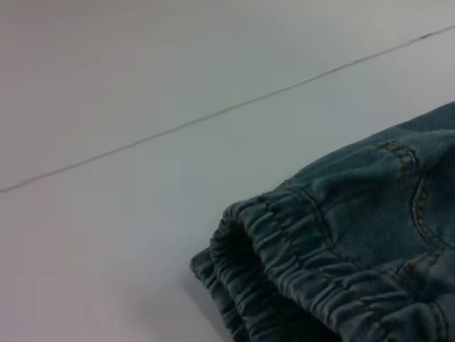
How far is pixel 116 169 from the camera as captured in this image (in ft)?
1.156

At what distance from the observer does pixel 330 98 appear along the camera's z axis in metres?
0.418

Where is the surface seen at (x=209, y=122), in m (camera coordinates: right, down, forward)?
(-0.012, -0.047, 0.399)

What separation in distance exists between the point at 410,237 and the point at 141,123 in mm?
247

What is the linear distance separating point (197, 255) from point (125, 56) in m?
0.328

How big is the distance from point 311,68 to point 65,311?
0.341 metres

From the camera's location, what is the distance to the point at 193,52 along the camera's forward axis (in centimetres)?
51.8

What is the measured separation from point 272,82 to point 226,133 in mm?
101

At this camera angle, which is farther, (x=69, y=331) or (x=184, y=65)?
(x=184, y=65)

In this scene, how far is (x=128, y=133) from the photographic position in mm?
392

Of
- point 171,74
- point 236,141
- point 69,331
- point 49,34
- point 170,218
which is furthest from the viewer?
point 49,34

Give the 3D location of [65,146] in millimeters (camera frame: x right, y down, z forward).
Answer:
(-137, -23, 381)

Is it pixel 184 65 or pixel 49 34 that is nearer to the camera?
pixel 184 65

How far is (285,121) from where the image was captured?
39.3 centimetres

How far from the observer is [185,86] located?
45.4 cm

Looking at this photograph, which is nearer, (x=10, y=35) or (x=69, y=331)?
(x=69, y=331)

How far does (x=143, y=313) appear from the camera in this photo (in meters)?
0.253

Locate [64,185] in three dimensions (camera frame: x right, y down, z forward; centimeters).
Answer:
(-12.3, 1.0, 34.0)

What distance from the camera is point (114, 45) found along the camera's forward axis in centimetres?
55.0

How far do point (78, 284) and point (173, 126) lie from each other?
0.174 metres

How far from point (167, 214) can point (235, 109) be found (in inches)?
5.70

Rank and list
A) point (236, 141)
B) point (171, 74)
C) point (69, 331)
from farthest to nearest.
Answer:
point (171, 74)
point (236, 141)
point (69, 331)

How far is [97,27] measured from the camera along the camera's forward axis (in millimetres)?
603
